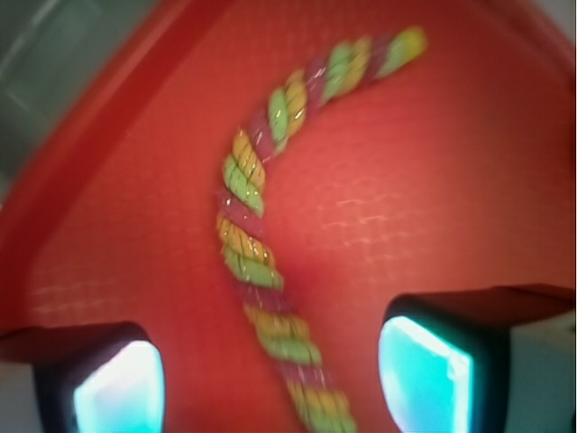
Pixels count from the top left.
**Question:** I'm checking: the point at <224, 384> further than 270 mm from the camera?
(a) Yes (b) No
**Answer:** b

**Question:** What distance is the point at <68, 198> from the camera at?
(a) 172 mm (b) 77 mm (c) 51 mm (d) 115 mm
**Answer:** d

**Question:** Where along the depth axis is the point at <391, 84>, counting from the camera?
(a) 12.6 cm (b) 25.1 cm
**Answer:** a

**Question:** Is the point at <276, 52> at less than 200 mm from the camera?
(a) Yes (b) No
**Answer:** a

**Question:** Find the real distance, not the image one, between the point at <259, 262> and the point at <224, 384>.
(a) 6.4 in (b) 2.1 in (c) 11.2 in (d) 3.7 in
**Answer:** b

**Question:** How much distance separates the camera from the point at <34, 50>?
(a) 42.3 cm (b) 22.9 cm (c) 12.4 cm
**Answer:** c

